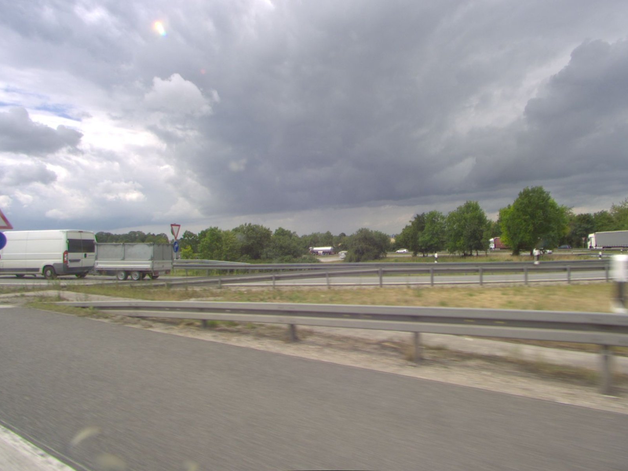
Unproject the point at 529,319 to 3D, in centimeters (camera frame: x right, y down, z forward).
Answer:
(468, 176, 815)

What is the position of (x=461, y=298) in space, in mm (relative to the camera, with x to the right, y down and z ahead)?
(4425, 1820, 11314)

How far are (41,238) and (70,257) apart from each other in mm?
2002

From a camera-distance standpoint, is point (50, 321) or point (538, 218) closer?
point (50, 321)

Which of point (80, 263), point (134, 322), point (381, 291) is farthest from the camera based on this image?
point (80, 263)

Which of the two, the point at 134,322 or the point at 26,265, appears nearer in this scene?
the point at 134,322

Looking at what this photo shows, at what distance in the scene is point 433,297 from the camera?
459 inches

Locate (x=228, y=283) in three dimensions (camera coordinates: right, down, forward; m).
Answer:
(-3.14, 1.73, 14.43)

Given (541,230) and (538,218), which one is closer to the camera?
(538,218)

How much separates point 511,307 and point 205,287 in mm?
10347

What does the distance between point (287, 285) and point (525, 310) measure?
8.73m

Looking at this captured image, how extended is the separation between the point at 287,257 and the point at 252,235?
1203 centimetres

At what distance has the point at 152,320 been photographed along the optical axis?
7912 millimetres

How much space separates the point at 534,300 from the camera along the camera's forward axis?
10.7 meters

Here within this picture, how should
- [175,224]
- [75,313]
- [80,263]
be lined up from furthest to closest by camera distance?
[175,224] → [80,263] → [75,313]

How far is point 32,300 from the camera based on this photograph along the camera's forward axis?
10.7 metres

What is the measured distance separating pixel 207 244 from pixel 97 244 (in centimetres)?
5767

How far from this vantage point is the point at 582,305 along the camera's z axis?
9.63m

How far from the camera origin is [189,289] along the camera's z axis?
14.0 m

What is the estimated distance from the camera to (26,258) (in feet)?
65.8

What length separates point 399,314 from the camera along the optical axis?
28.1 ft

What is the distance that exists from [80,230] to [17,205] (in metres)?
5.20

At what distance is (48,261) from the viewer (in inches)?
778
